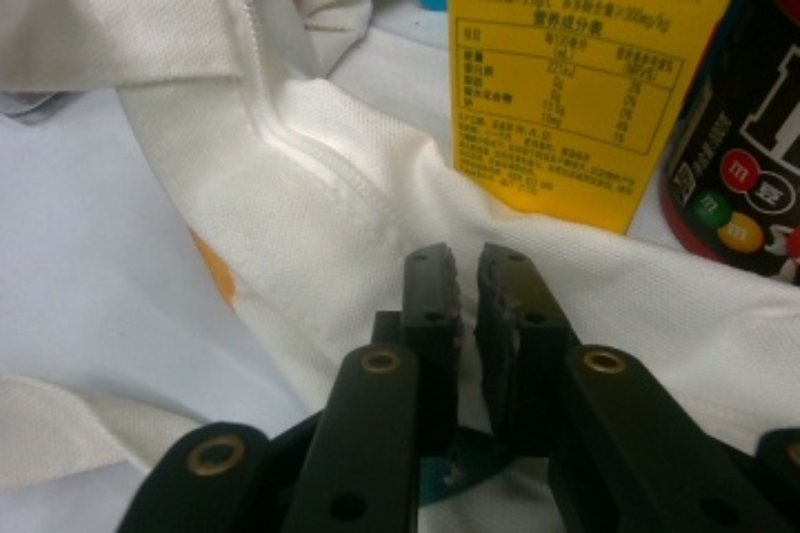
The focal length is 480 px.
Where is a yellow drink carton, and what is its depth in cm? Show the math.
Position in the image: (583, 101)
Edge pixels: (452, 116), (676, 116)
Apparent size = 676 − 452 = 224 px
Real size ≈ 4.1 cm
Depth = focal length × real size / apparent size = 480 × 4.1 / 224 = 8.8 cm
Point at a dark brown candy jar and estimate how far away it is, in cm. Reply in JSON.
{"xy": [798, 156], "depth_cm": 8.8}
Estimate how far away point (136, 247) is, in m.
0.141
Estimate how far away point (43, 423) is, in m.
0.096
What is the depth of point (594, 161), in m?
0.092
